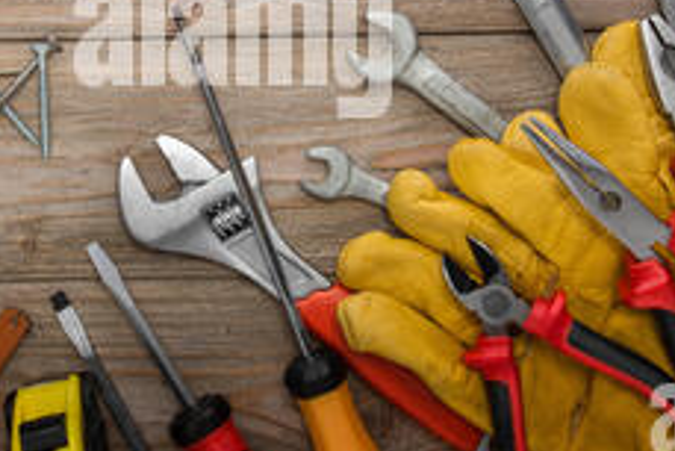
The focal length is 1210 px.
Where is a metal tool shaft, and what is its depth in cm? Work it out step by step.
Position in the image: (246, 193)
Edges: (175, 13), (308, 355)
Apparent size = √((308 − 175)² + (355 − 13)²) = 367 px
Real size ≈ 15.3 cm
Distance = focal length × real size ÷ apparent size = 1210 × 15.3 ÷ 367 = 50.4 cm
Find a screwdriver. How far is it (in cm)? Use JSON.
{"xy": [310, 361], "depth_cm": 49.5}
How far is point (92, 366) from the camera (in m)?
0.508
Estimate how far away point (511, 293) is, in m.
0.473
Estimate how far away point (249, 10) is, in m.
0.516
